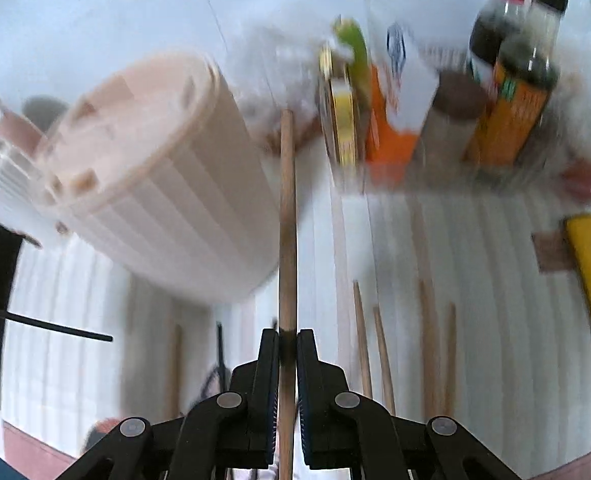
(1) how far away is the point at (458,304) from the camera in this shot
Solution: The point at (458,304) sits about 23.4 cm away.
(2) Compute the depth of the point at (526,298) in camera coordinates.
Solution: Looks like 22.3 cm.
(3) what depth is the point at (185,306) at
Solution: Looks like 27.1 cm.
(4) How far does the point at (324,16) lie from the point of view of this shot?
Solution: Somewhere near 23.2 cm.
(5) Work out how far the point at (261,268) is from the camera's viewpoint.
Solution: Estimated at 25.6 cm.
